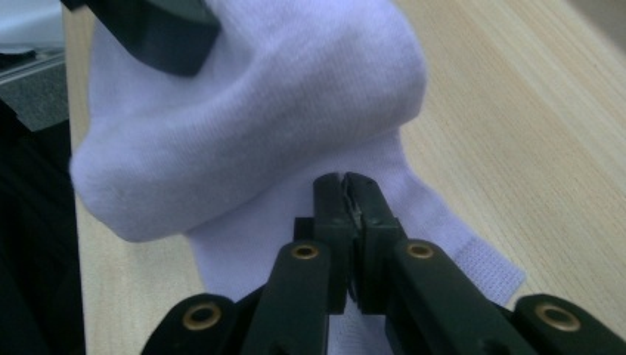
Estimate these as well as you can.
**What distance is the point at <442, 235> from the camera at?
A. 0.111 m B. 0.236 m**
A. 0.111 m

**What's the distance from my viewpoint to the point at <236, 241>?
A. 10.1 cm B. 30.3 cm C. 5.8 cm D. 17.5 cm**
A. 10.1 cm

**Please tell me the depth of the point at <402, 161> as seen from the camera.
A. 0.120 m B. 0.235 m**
A. 0.120 m

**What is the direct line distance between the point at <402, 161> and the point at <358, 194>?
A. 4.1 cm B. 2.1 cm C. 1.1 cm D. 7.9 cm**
A. 4.1 cm

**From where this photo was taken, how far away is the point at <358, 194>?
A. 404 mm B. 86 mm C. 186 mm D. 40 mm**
B. 86 mm

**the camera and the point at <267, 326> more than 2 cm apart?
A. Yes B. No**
A. Yes

